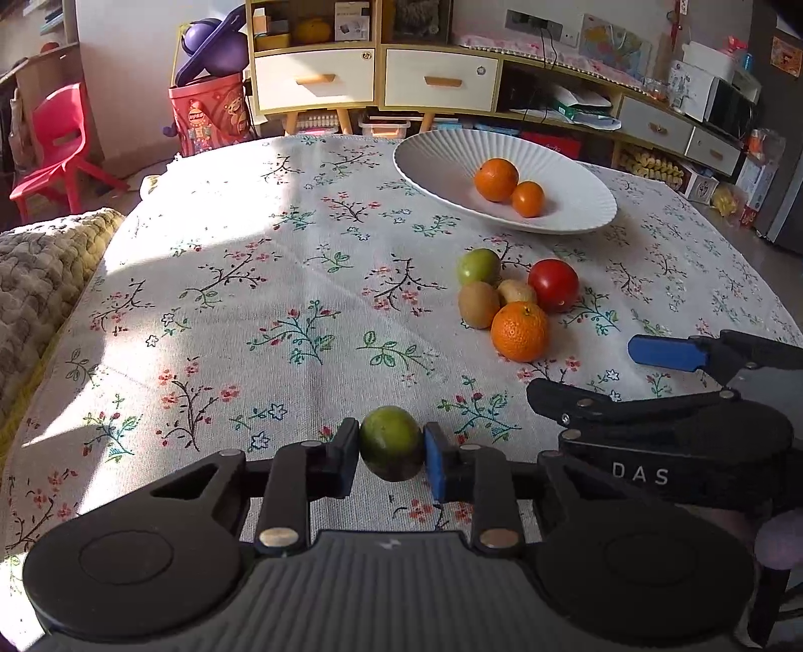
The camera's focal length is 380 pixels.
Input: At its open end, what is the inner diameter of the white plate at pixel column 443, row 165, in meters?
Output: 0.194
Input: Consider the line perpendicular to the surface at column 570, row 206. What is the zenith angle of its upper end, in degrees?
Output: 26
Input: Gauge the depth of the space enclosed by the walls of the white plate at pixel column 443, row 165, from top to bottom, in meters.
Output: 0.035
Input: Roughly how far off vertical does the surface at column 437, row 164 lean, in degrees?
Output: 64
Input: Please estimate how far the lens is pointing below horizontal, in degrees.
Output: 47
